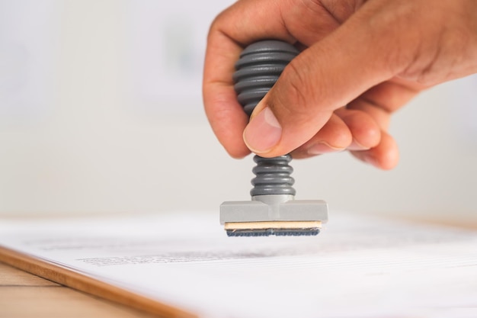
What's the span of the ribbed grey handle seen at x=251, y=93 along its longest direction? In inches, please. 2.5
